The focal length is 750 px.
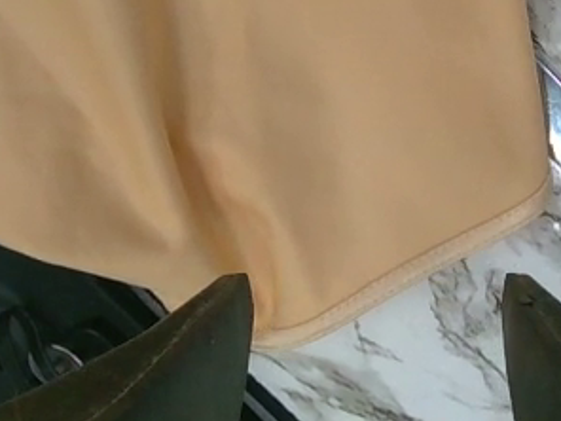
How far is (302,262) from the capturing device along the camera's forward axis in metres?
0.27

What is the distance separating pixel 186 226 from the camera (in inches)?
10.80

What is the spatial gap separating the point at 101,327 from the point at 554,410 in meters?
0.29

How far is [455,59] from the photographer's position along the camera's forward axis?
228mm

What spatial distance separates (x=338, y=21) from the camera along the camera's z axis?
0.781 feet

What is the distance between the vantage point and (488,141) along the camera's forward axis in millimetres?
232

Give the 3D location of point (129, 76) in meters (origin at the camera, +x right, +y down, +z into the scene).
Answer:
(-0.050, -0.045, 0.260)

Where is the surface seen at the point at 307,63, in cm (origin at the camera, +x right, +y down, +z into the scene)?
(0.9, -4.9, 24.8)

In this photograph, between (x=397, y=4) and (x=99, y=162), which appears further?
(x=99, y=162)

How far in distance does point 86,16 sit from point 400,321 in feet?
0.53

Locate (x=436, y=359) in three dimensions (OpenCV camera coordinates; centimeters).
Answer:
(6.4, 6.1, 30.0)

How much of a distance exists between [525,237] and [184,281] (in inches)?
4.95

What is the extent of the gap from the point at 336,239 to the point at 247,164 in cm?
4.0

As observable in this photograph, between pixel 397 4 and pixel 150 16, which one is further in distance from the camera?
pixel 150 16

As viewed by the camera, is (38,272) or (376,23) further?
(38,272)

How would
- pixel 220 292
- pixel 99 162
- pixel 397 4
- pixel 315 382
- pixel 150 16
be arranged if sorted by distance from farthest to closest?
1. pixel 315 382
2. pixel 99 162
3. pixel 150 16
4. pixel 397 4
5. pixel 220 292

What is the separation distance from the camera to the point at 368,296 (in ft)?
0.88

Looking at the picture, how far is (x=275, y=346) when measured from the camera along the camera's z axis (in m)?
0.28

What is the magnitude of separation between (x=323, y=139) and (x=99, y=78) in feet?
0.26

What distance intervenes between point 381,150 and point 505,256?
0.07 meters

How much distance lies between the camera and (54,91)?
0.895 ft

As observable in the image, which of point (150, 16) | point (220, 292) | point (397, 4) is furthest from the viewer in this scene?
point (150, 16)

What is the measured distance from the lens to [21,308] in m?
0.36
